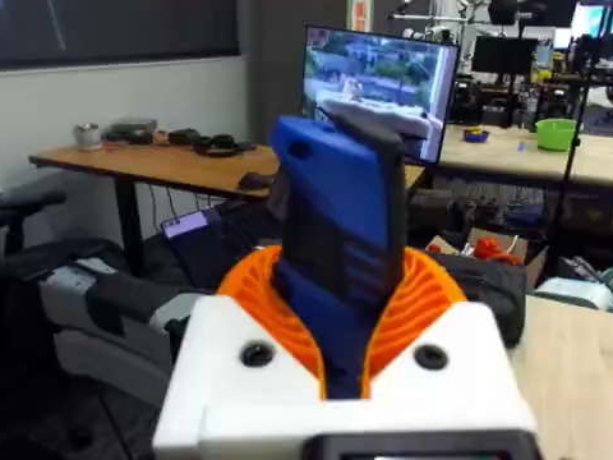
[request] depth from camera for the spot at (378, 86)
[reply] 151.8 centimeters
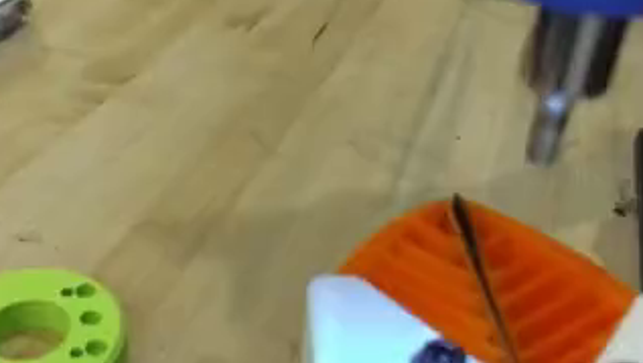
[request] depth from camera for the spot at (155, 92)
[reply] 56.3 centimeters
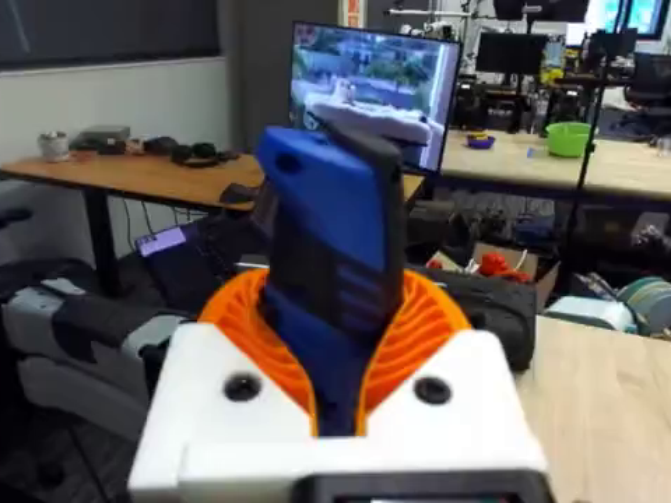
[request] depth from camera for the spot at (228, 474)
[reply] 11.4 centimeters
